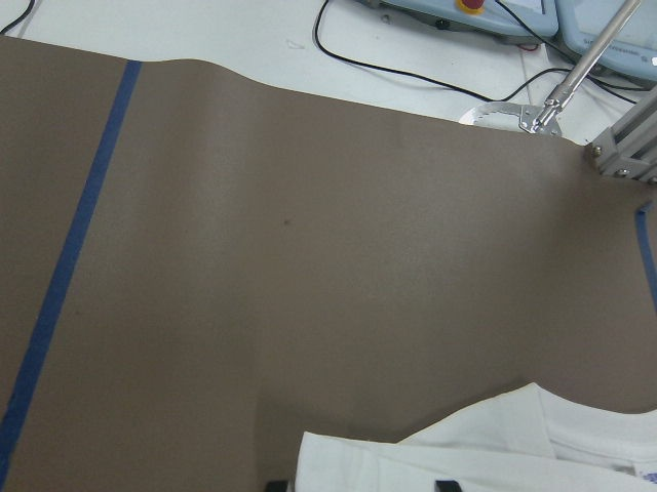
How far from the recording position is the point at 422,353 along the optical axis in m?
0.292

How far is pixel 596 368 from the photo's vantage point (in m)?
0.313

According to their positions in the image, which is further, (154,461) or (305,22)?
(305,22)

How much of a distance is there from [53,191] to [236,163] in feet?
0.368

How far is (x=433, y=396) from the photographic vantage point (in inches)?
11.09

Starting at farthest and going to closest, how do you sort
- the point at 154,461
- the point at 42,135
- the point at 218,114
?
1. the point at 218,114
2. the point at 42,135
3. the point at 154,461

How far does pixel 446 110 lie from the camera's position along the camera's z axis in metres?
0.543

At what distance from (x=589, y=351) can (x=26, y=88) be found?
0.413 metres

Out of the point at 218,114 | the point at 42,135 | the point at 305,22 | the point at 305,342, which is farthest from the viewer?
the point at 305,22

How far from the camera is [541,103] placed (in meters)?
0.583

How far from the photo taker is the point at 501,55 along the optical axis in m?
0.607

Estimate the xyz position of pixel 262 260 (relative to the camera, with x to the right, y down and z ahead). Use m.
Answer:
(-0.042, 0.007, 0.297)

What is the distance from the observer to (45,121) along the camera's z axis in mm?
308

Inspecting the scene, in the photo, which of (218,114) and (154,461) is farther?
(218,114)

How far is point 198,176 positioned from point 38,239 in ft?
0.327

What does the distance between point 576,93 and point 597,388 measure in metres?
0.432

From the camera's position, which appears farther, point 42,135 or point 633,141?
point 633,141

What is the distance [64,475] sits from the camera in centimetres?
22.6

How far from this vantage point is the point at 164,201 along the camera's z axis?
0.301 metres

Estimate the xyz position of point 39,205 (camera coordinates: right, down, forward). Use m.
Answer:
(-0.171, -0.026, 0.282)

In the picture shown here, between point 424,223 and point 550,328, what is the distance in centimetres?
10.9

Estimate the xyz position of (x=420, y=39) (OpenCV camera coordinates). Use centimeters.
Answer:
(11.2, -25.9, 58.8)

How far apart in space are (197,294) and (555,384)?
0.752ft
